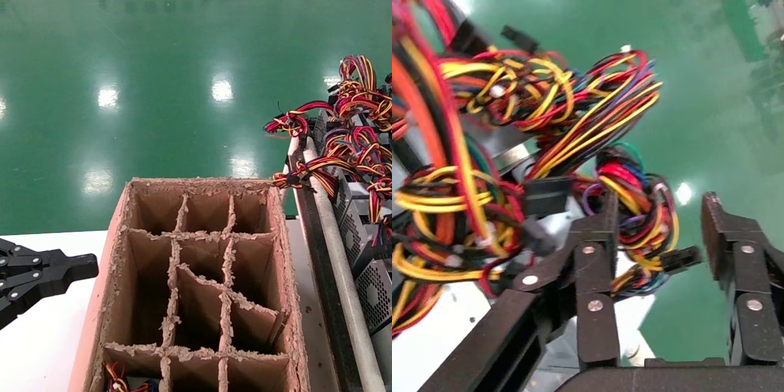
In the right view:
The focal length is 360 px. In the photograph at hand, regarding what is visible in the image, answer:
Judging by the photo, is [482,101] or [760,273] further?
[482,101]

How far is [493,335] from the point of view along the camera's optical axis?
8.4cm

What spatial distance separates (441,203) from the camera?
116 mm

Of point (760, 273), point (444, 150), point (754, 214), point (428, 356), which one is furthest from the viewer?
point (754, 214)

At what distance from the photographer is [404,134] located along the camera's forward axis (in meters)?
0.173

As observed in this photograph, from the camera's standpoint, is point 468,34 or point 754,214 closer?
point 468,34

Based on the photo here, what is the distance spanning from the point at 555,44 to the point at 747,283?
157.8 cm

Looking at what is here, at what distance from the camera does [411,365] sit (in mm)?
172

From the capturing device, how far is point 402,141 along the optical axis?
176 millimetres

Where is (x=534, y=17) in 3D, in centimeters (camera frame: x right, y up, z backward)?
(-20.9, 71.5, -146.8)

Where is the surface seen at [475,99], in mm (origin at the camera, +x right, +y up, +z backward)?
(-53, 46, -179)

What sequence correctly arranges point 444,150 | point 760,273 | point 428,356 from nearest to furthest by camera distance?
point 760,273 → point 444,150 → point 428,356

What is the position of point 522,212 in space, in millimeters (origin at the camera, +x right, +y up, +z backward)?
(-25, -7, -144)

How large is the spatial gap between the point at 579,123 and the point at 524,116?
0.030m

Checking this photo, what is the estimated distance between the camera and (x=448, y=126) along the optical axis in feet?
0.396

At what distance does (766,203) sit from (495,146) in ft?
9.673

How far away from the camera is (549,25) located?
151.5 cm

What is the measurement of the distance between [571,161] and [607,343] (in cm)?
14.3

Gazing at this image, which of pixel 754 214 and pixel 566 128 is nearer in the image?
pixel 566 128

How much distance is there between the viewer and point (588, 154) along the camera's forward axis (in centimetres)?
20.8

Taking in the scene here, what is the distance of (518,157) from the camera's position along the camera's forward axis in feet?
0.717

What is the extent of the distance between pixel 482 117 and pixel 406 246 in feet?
0.260

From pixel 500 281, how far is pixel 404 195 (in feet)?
0.153
